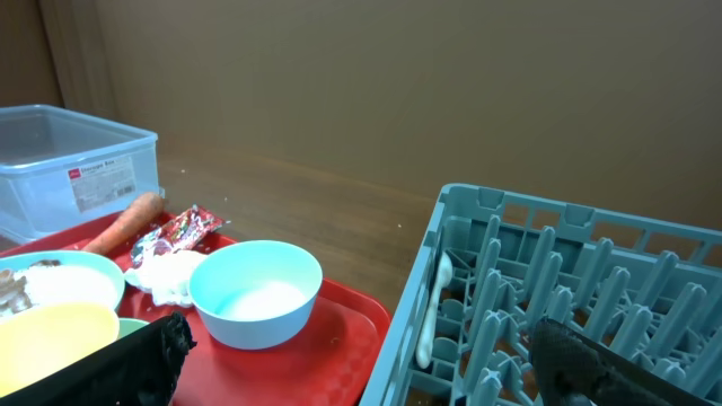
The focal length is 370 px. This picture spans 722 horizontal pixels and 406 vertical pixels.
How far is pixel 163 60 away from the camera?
802 millimetres

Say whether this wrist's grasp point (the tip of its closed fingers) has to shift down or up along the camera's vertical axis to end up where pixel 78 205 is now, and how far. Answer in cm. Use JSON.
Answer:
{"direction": "up", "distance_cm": 3.0}

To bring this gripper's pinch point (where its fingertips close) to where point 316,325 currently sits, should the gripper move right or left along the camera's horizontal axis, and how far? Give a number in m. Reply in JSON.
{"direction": "left", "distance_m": 0.040}

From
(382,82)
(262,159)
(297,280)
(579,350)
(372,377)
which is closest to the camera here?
(579,350)

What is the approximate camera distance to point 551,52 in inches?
19.66

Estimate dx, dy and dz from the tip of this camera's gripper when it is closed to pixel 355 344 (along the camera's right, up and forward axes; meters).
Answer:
(-0.001, -0.096, 0.240)

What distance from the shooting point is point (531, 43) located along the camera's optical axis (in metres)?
0.51

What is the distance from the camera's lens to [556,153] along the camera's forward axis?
1.771 ft

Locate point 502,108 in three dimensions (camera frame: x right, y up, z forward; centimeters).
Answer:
(21.8, 14.0, 54.9)

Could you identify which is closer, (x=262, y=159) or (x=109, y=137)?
(x=109, y=137)

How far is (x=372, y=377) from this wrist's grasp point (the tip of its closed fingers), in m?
0.12

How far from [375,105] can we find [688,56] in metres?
0.42

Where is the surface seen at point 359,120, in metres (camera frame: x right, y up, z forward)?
(0.003, 0.146, 0.655)

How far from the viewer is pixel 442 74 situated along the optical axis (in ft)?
1.87

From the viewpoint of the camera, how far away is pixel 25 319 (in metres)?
0.24

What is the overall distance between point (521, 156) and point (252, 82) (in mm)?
518

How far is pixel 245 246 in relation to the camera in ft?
1.24

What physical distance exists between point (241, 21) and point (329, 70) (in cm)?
20.3

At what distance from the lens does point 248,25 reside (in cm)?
68.1

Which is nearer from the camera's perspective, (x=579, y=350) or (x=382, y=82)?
(x=579, y=350)

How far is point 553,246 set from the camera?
423 mm

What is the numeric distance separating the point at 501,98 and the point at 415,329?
15.90 inches

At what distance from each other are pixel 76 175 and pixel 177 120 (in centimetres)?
46.0

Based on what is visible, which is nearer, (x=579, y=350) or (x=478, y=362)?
(x=579, y=350)

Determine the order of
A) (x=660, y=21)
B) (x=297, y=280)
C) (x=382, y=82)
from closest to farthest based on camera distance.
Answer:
1. (x=297, y=280)
2. (x=660, y=21)
3. (x=382, y=82)

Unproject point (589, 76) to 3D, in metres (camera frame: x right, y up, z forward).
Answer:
(0.313, 0.170, 0.490)

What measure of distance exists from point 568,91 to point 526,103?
54 mm
